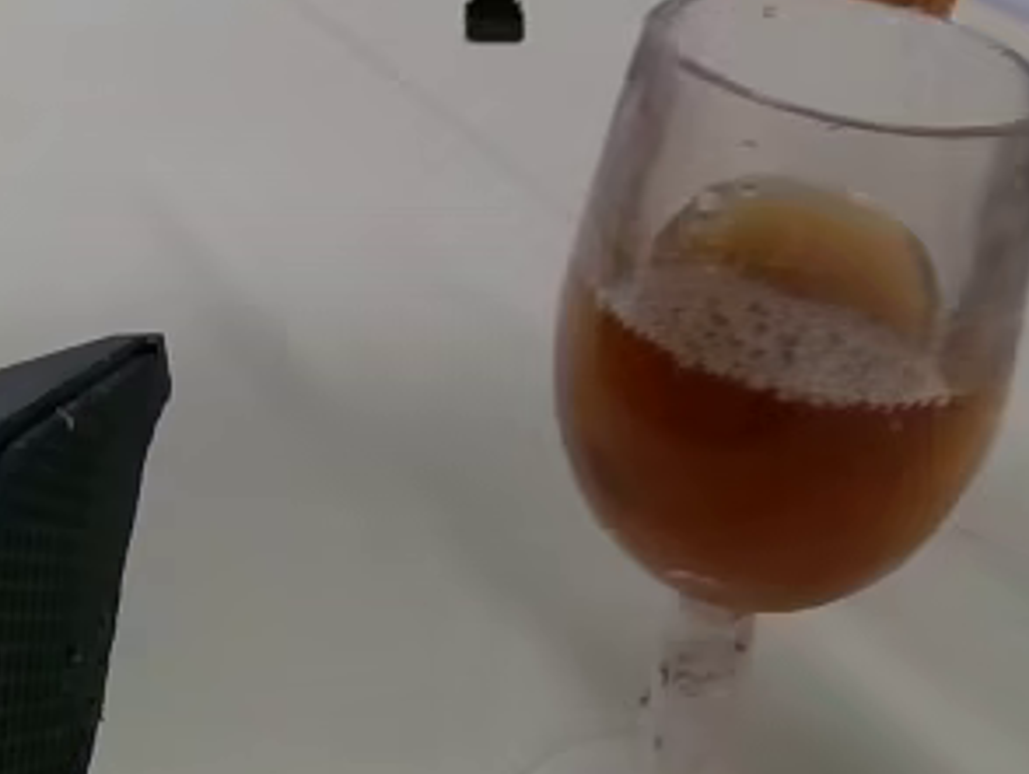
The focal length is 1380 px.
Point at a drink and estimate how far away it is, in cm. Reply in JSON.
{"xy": [771, 439], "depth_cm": 18.4}
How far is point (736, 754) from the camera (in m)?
0.29
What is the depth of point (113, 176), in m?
0.51
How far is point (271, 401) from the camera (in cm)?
39.3
